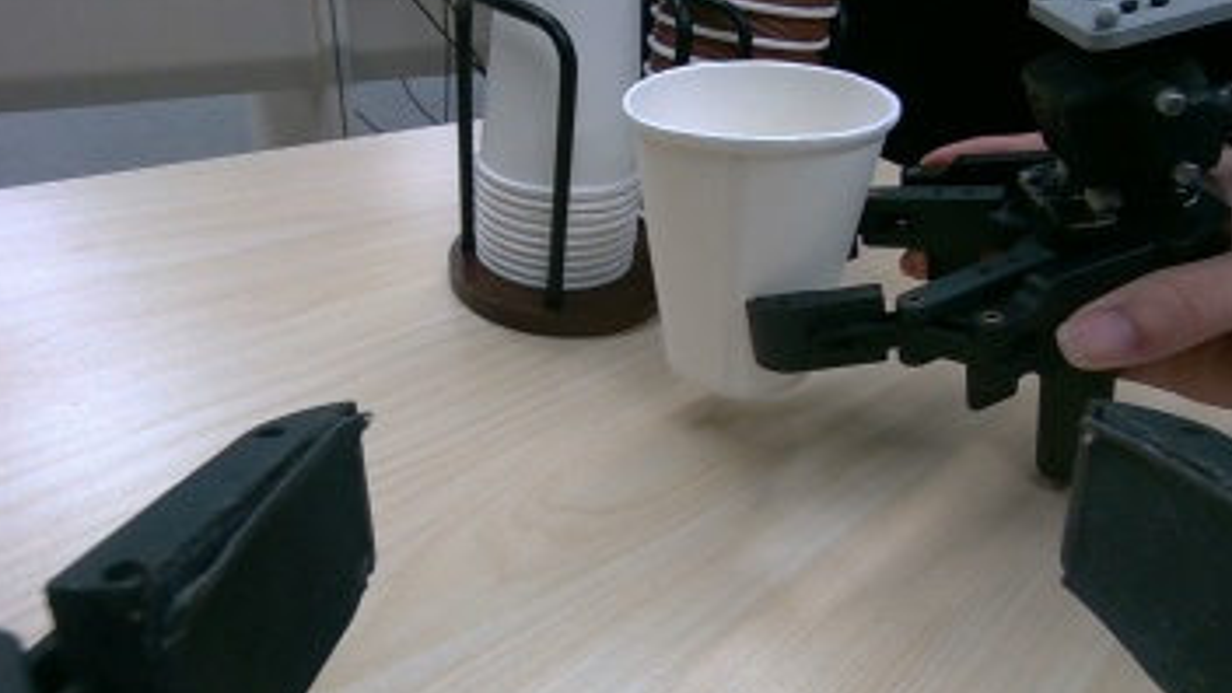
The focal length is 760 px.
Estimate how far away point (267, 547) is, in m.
0.071
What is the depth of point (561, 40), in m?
0.263
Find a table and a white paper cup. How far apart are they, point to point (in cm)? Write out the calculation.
Table: pixel (267, 306), depth ≈ 32.1 cm
White paper cup: pixel (757, 218), depth ≈ 22.3 cm
Difference in the image plane ≈ 19.6 cm
Depth difference = 32.1 - 22.3 = 9.8 cm
Straight-line distance = √(difference in the image plane² + depth difference²) = √(19.6² + 9.8²) = 21.9 cm
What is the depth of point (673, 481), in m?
0.266
